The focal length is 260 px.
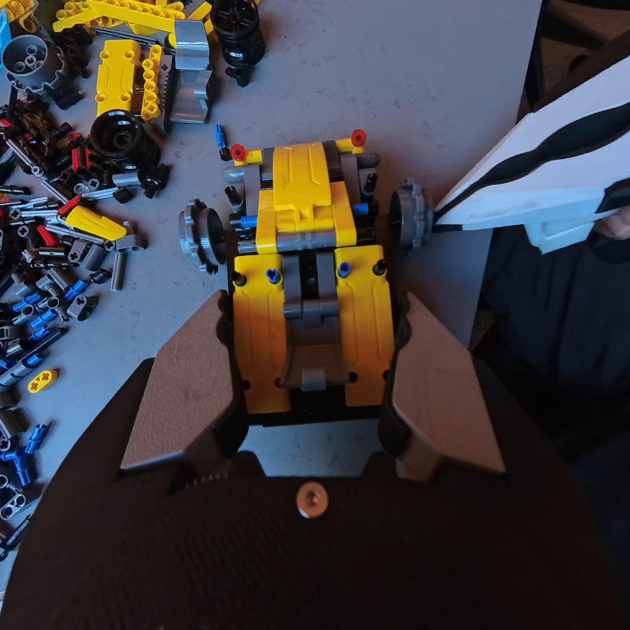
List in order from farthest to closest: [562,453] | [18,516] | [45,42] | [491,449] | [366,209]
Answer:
[562,453] > [45,42] > [18,516] > [366,209] > [491,449]

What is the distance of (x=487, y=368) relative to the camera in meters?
0.084

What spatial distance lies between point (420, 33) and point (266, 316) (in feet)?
0.739

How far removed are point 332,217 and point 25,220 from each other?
0.649ft

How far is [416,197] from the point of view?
0.131m

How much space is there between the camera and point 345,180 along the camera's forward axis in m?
0.132

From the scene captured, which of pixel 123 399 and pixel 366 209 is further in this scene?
pixel 366 209

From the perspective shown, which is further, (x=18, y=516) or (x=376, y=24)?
(x=376, y=24)

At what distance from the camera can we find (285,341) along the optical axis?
118mm

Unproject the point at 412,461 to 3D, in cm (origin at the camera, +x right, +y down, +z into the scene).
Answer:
(2.5, 3.7, 6.7)

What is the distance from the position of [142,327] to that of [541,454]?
18.9 centimetres

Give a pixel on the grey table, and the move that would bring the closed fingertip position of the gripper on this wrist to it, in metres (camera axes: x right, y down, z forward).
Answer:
(374,85), offset (0.041, -0.140, 0.026)

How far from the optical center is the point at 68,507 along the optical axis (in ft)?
0.171

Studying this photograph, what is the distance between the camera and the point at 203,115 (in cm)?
17.4

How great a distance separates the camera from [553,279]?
0.840ft

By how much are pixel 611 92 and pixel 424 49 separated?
0.121 meters

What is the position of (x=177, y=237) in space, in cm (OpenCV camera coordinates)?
(-8.8, -4.9, 16.9)

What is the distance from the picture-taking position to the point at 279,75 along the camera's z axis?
0.595ft
